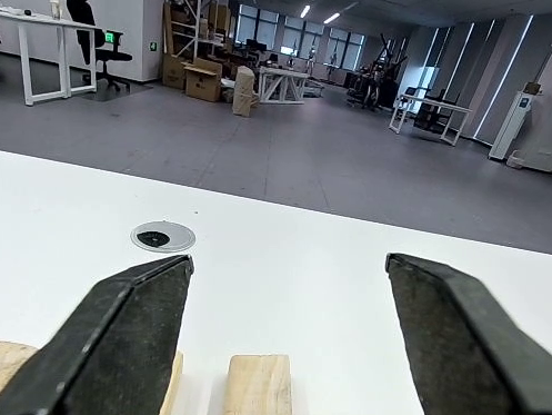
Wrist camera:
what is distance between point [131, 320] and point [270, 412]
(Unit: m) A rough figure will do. about 0.12m
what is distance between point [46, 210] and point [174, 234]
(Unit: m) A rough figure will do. about 0.12m
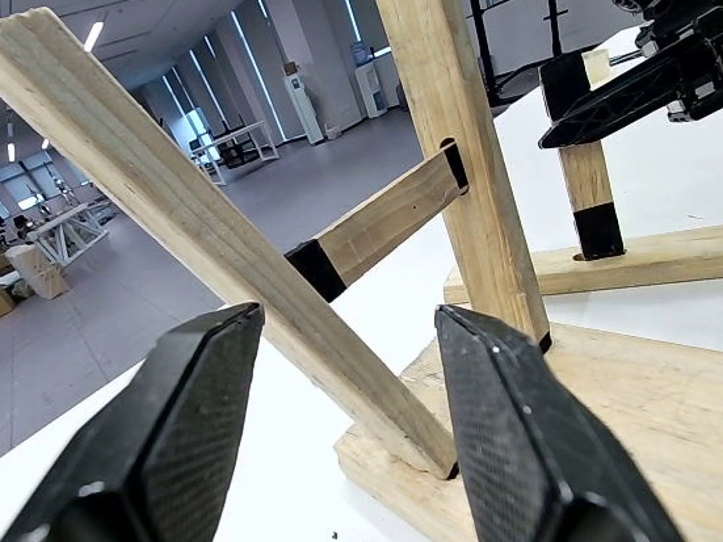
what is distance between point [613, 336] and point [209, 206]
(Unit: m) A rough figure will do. about 0.21m
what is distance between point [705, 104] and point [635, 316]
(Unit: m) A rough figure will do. about 0.13m
